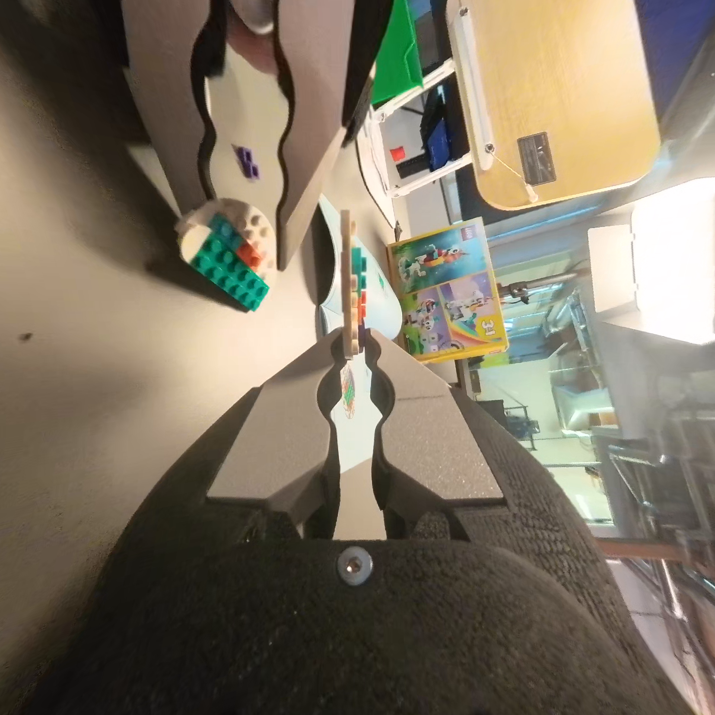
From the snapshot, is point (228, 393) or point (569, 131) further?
point (569, 131)

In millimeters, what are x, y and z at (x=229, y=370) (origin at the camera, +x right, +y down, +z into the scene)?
(-60, 6, 142)

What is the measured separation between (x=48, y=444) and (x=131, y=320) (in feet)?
0.14

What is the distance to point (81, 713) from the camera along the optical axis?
3.7 centimetres

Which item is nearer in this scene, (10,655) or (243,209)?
(10,655)

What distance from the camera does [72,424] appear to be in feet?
0.28

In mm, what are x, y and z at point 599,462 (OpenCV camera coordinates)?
(3947, 1714, 4887)

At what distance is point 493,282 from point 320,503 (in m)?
0.41

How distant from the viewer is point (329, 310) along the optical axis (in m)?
0.24

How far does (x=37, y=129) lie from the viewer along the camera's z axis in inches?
3.54

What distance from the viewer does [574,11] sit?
410 mm

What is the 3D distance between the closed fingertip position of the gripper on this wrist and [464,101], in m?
0.47

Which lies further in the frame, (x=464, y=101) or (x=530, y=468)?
(x=464, y=101)

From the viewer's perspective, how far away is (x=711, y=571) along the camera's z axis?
345.0cm

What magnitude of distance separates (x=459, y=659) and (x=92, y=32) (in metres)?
0.21

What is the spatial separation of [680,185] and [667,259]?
17.6 centimetres

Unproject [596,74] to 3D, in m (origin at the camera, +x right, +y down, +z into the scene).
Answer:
(0.324, -0.384, 0.408)

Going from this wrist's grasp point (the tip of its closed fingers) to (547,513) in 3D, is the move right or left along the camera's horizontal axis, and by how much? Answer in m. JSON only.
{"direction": "right", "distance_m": 0.039}

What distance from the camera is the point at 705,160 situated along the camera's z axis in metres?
2.52

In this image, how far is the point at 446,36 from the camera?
3.416 feet

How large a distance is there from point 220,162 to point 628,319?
2.485ft

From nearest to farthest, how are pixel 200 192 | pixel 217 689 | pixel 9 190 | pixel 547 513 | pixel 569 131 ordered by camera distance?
pixel 217 689
pixel 547 513
pixel 9 190
pixel 200 192
pixel 569 131

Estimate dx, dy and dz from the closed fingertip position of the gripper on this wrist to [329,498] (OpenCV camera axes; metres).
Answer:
(-0.018, 0.107, 0.046)

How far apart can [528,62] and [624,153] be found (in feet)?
0.60

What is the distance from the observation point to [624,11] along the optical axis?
0.40 meters

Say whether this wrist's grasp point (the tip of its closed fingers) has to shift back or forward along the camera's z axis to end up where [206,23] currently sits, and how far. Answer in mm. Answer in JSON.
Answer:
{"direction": "back", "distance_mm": 56}

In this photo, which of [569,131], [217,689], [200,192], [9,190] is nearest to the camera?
[217,689]
